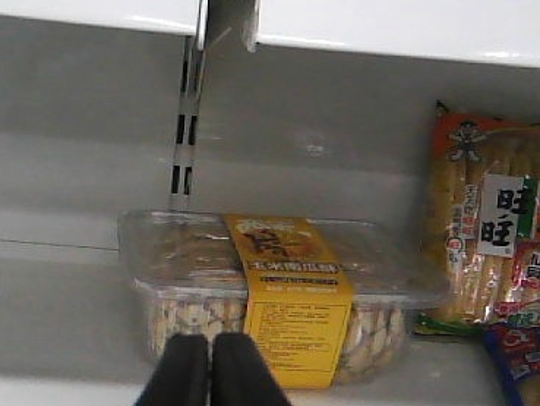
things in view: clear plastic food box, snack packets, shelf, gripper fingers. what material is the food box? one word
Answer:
Plastic
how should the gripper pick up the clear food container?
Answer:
Grip it gently around the sides and keep it level so the thin plastic doesn't crush or pop open.
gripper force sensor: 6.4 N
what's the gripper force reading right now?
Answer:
6.4 N
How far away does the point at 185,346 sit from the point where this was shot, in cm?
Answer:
Roughly 11.0 cm from the viewpoint.
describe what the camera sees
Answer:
A clear plastic box of snacks with a yellow paper band sits on a white shelf, with colourful snack packets at the right and dark gripper fingers at the bottom.
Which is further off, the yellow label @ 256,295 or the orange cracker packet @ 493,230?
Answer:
It would be the orange cracker packet.
